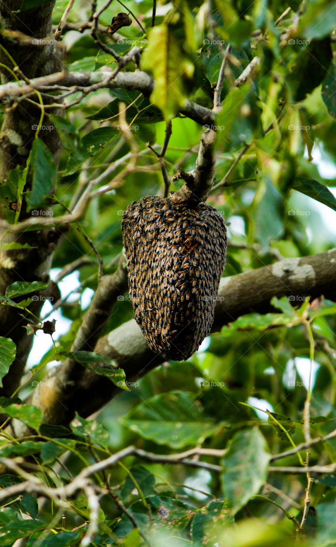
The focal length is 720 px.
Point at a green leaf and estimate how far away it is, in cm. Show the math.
Position in the image: (170, 419)
Opposite edges: (125, 416), (217, 426)
Size in the image = √((217 − 125)² + (426 − 416)²) = 93 px
Physical size ≈ 11.3 cm
Distance from the camera = focal length × physical size / size in the image = 720 × 11.3 / 93 = 87.5 cm
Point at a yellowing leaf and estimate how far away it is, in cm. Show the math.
Position in the image: (167, 70)
Opposite edges: (160, 25), (173, 116)
Size in the image = √((173 − 160)² + (116 − 25)²) = 92 px
Physical size ≈ 9.8 cm
Distance from the camera = focal length × physical size / size in the image = 720 × 9.8 / 92 = 76.7 cm
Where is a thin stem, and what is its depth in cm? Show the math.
Position in the image: (220, 81)
Opposite edges: (214, 111), (228, 44)
Size in the image = √((228 − 214)² + (111 − 44)²) = 68 px
Physical size ≈ 9.1 cm
Distance from the camera = focal length × physical size / size in the image = 720 × 9.1 / 68 = 96.4 cm
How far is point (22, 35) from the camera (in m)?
1.08
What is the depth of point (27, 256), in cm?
131.7
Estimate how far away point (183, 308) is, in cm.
101.3
